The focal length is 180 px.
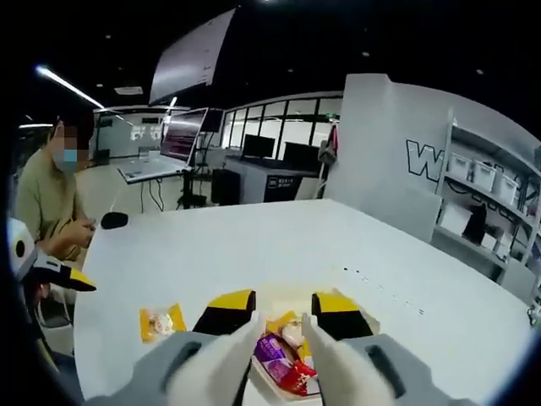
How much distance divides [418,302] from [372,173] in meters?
2.27

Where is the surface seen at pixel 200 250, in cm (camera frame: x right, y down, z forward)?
(-18.7, 9.1, 38.0)

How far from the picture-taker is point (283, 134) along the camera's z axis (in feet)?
13.48

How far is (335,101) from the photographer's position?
3005mm

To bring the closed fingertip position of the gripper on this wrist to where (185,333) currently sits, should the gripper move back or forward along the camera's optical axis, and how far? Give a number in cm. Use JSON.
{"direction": "back", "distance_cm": 7.7}

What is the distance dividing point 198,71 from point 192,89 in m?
0.07

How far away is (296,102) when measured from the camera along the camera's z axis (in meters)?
3.68

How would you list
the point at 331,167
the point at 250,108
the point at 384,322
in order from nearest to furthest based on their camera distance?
1. the point at 384,322
2. the point at 331,167
3. the point at 250,108

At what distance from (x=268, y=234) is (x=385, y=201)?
2.800 ft

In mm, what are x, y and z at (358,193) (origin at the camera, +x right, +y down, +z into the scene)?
(1116, -262, 2386)

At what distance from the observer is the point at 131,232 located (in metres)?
0.36

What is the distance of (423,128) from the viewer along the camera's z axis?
1652 millimetres

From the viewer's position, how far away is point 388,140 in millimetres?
1992

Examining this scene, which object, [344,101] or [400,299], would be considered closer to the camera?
[400,299]

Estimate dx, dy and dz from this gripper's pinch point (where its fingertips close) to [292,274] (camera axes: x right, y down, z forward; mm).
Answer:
(15, 81, 243)

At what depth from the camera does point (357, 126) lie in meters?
2.22

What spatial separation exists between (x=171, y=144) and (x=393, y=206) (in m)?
1.27

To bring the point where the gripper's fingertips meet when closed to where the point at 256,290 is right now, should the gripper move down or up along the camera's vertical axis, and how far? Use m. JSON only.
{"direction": "down", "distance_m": 0.090}

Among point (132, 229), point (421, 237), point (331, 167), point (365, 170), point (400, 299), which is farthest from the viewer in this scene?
point (331, 167)

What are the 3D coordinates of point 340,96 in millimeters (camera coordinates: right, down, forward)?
(1168, -2279, 2848)

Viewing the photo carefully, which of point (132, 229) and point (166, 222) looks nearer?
point (132, 229)

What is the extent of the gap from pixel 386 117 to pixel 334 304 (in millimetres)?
2702

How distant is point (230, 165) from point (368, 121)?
7.304 ft

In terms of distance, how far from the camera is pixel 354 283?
0.36 metres

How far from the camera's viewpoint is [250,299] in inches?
3.64

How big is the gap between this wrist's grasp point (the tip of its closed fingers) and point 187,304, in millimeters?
218

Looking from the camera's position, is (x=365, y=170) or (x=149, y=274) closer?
(x=149, y=274)
